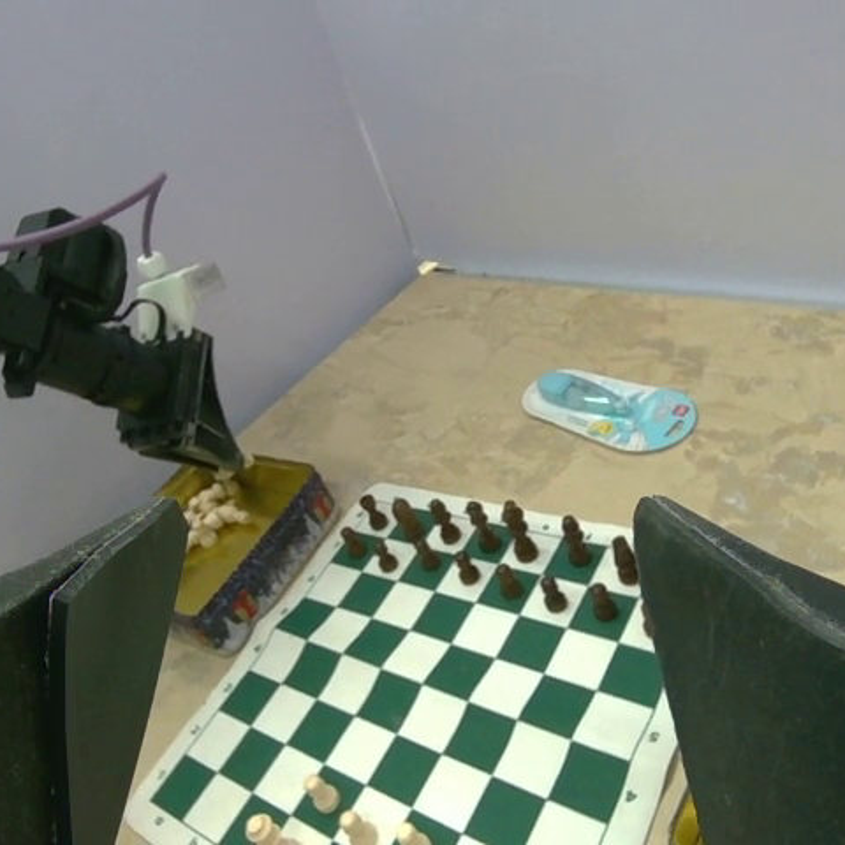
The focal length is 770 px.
- how far sideways is the green-and-white checkered board at (465, 703) from the tool tip
- Right: 3.4 cm
- camera to the green-and-white checkered board at (465, 703) distance pls
- 49.9 cm
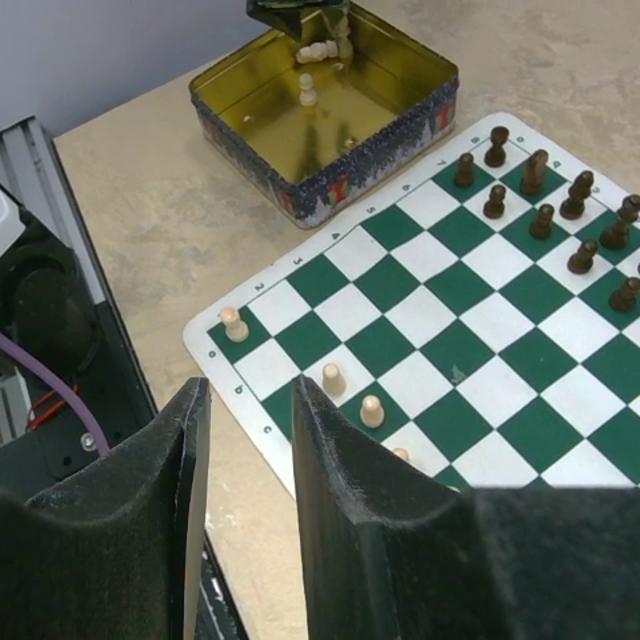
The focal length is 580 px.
- how far sideways is the green-and-white checkered board at (526, 383) from the tool tip
- Right: 18.0 cm
- camera to the green-and-white checkered board at (526, 383) distance pls
- 38.1 cm
